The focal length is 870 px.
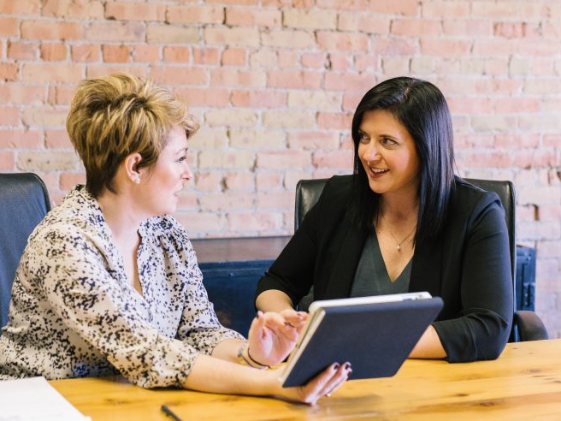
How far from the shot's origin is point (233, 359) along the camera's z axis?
170 cm

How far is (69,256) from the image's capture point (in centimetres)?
151

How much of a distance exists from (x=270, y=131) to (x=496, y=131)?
3.14 ft

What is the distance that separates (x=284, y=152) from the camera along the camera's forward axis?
3.20 metres

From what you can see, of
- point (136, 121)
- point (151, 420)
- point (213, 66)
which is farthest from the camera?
point (213, 66)

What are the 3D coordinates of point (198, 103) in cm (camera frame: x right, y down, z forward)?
(-29, -38, 307)

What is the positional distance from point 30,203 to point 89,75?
0.98 m

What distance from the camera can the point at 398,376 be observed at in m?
1.60

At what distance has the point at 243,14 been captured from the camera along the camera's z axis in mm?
3077

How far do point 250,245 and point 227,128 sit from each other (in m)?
0.43

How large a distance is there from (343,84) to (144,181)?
1.71 m

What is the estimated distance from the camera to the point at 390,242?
2.11 m

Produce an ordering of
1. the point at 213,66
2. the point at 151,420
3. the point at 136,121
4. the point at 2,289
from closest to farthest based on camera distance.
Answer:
the point at 151,420 < the point at 136,121 < the point at 2,289 < the point at 213,66

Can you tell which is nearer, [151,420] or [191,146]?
[151,420]

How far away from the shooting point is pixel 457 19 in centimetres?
339

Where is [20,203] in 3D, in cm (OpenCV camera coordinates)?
(-62, -2, 205)

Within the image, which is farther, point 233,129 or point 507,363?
point 233,129

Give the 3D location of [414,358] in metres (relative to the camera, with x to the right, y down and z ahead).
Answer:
(0.27, 0.30, 1.73)

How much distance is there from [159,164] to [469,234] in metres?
0.74

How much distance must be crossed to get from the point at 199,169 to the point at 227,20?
539 mm

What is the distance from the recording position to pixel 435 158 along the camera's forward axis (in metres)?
2.01

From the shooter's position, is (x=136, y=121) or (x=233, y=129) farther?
(x=233, y=129)

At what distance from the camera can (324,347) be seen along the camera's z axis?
131cm
